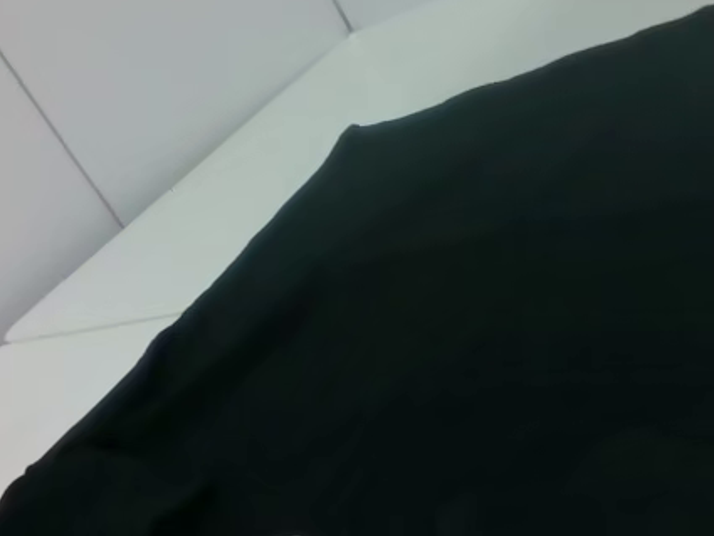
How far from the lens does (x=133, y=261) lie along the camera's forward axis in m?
0.85

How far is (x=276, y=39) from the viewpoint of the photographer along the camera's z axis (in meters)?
1.15

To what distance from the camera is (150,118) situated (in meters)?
1.04

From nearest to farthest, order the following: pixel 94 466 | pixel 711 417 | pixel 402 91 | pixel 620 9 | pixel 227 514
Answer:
1. pixel 711 417
2. pixel 227 514
3. pixel 94 466
4. pixel 620 9
5. pixel 402 91

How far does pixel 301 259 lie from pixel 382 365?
7.42 inches

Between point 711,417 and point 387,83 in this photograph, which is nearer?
point 711,417

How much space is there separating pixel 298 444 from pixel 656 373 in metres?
0.16

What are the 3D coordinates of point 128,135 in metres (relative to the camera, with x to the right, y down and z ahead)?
(-0.225, -0.131, 1.017)

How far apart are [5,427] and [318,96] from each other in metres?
0.49

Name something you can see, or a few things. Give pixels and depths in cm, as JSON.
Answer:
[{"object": "wall panels", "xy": [103, 88], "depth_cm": 100.3}]

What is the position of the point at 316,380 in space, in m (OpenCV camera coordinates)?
(-0.019, 0.052, 0.471)

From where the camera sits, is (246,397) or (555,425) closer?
(555,425)

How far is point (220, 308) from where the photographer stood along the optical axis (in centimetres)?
62.2

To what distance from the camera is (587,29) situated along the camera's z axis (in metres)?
0.74

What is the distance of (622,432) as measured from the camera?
12.85 inches

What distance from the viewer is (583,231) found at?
461 mm

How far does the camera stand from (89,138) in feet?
3.25

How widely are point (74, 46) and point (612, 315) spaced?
73.5 cm
